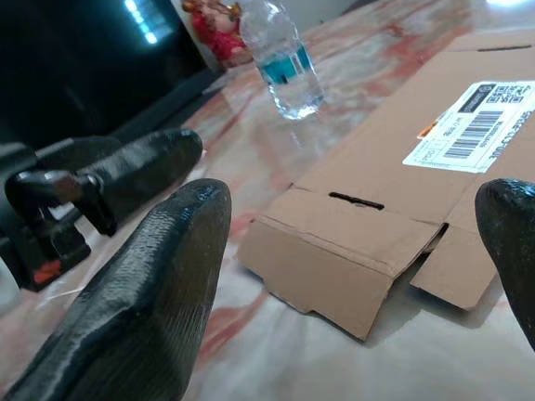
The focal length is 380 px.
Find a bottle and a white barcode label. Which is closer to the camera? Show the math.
Bottle: at (275, 45), depth: about 36.5 cm
White barcode label: at (471, 135), depth: about 21.7 cm
Depths: 21.7 < 36.5
Closer to the camera: white barcode label
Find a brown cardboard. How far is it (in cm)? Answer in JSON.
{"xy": [331, 255], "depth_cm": 19.0}
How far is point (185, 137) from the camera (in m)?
0.19
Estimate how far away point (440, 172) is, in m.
0.20
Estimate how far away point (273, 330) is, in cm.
17.6
